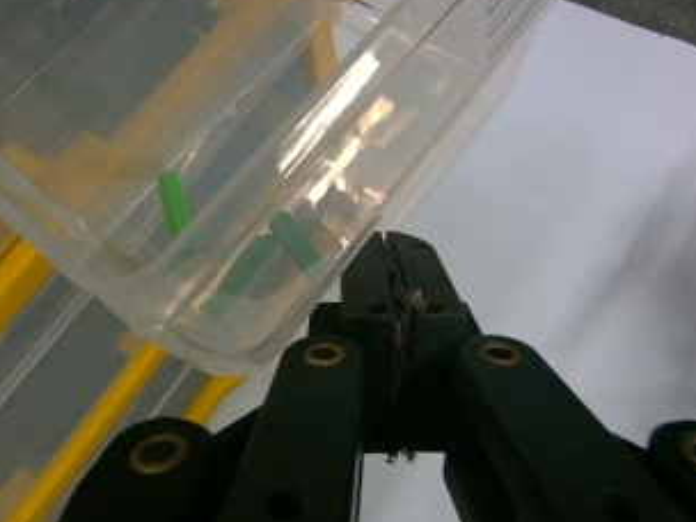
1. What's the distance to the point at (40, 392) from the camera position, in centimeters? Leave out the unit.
18.2
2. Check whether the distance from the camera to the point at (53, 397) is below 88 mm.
nope
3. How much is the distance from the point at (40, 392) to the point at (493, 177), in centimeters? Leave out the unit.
32.4
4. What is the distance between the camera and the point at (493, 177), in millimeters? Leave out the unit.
384
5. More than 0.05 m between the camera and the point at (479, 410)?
yep
